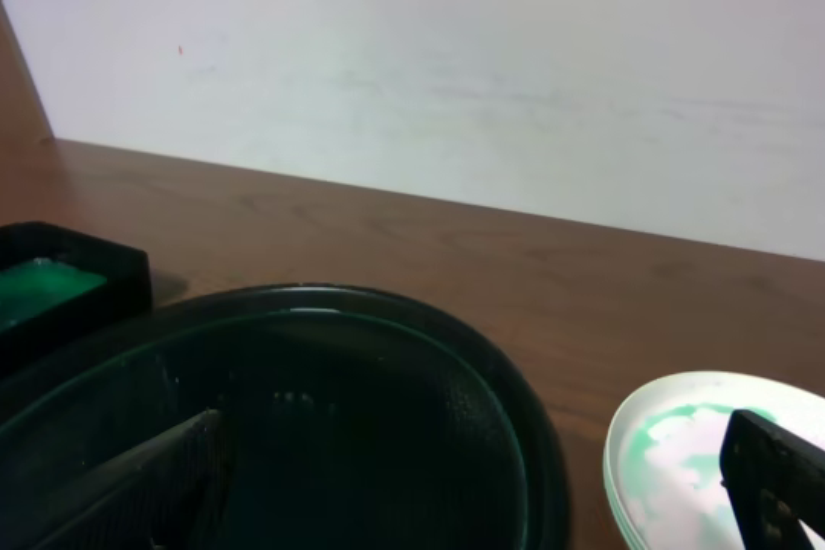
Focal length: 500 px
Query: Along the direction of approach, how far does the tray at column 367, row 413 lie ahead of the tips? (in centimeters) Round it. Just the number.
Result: 18
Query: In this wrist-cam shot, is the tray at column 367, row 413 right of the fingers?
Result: No
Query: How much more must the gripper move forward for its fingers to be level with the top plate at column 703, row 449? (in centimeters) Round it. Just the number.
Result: 15
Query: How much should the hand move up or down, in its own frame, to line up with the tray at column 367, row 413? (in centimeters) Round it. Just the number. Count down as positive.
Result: 15
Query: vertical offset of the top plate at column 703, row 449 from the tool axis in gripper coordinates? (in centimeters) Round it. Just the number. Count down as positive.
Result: 15
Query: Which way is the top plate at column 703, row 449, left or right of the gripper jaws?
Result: right
